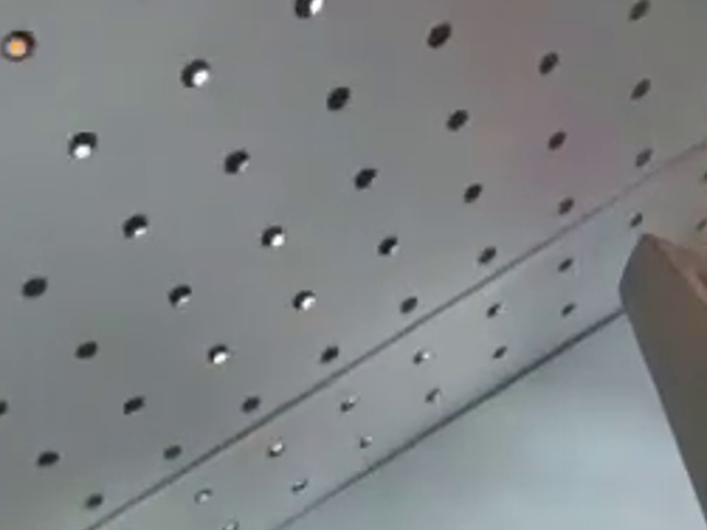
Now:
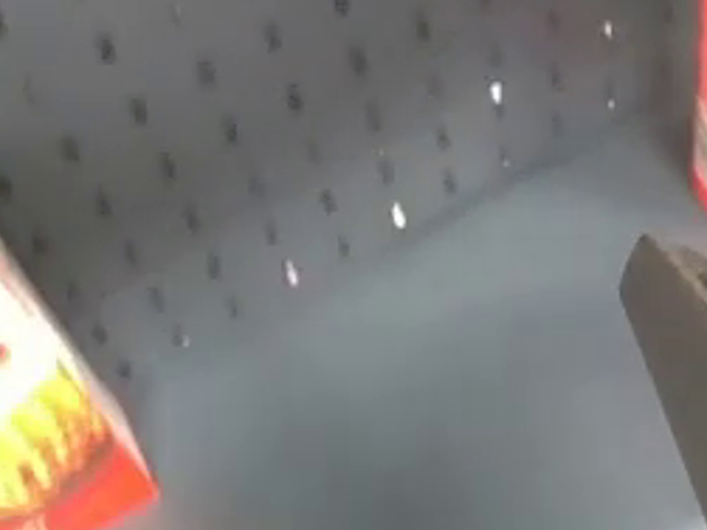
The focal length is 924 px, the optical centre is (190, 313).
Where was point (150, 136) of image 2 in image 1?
[17, 431]
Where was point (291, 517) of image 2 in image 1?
out of view
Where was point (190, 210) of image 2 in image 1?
[87, 492]
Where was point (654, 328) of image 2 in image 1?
on the gripper
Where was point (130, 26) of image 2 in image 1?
out of view
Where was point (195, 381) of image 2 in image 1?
out of view
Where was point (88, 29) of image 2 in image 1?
out of view
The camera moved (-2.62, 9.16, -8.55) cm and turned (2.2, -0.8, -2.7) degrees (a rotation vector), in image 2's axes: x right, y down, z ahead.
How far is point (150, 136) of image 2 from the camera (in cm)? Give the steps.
Match in image 1: (17, 431)
Lens distortion: small
With the camera's turn undone = (17, 431) rotated by (-2.2, 0.8, 2.7) degrees = (23, 459)
Disparity in y = 459 - 136 = 323 px
Pixels from centre = 459 - 313 = 146 px
Depth = (focal length * move down - pixels from centre * move ahead) / disparity = (924 * 9.16 - 146 * (-8.55)) / 323 = (8463.84 - (-1248.3)) / 323 = 9712.14 / 323 = 30.1 cm
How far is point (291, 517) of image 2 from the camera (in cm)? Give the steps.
Match in image 1: out of view, so can't triangulate
Estimated depth ≈ 32.0 cm
